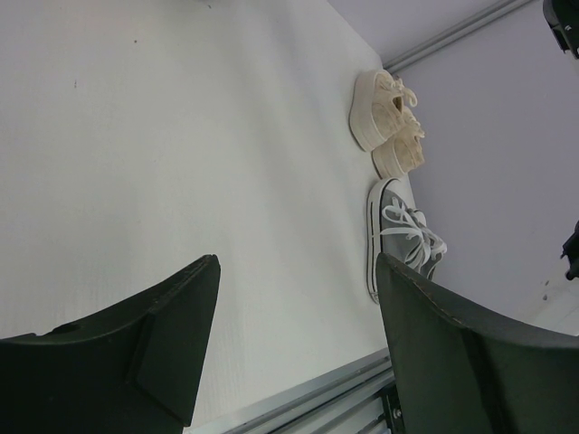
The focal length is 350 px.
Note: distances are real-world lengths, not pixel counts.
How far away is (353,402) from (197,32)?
1.609 feet

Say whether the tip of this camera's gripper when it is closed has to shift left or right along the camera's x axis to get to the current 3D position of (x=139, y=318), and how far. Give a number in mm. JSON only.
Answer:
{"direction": "left", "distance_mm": 37}

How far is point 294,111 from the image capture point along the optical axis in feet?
1.71

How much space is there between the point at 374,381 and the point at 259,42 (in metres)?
0.51

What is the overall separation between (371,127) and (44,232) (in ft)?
1.80

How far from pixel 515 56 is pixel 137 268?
924 mm

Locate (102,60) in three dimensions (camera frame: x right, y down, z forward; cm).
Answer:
(-16.2, -13.4, 29.7)

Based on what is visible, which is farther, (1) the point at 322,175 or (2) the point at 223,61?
(1) the point at 322,175

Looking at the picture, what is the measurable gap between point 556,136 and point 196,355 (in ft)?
2.90

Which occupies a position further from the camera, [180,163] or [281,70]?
[281,70]

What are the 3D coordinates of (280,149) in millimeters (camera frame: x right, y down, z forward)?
(-19, -89, 466)

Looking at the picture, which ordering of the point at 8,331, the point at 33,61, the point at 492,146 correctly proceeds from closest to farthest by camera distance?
1. the point at 8,331
2. the point at 33,61
3. the point at 492,146

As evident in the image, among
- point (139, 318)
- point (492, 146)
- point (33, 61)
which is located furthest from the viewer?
point (492, 146)

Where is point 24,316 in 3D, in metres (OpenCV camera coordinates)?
(-0.163, 0.060, 0.212)

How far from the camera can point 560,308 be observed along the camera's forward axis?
38.3 centimetres

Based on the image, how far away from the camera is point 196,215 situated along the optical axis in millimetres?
333

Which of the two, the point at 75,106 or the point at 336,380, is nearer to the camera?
the point at 75,106

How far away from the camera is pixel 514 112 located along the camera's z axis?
796mm

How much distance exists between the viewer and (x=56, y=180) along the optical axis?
24.5cm

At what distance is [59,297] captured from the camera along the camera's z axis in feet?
0.75

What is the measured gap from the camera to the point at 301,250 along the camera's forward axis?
1.470 feet

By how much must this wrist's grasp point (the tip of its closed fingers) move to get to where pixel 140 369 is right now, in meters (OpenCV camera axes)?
(-0.035, 0.015, -0.071)

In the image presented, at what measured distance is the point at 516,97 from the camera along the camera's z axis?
2.612 feet

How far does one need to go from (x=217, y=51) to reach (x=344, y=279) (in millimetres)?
344

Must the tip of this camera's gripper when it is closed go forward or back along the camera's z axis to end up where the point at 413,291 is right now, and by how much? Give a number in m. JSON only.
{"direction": "back", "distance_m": 0.049}

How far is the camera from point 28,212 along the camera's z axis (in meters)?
0.23

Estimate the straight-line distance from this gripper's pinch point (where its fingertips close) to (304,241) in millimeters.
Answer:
307
